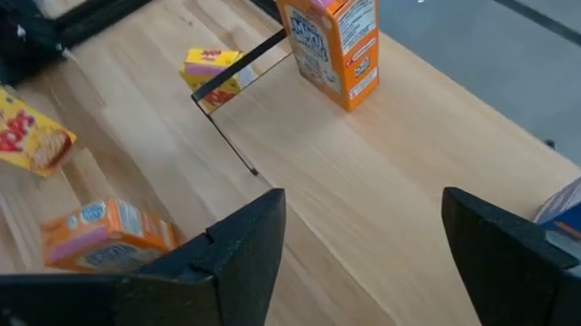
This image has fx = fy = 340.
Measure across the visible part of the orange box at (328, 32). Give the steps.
Physical size ≈ 8.1 cm
Endpoints: (285, 32), (379, 32)
Size in pixels = 379 − 285 = 94 px
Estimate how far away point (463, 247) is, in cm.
9.0
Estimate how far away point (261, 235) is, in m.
0.082
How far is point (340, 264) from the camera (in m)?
0.266
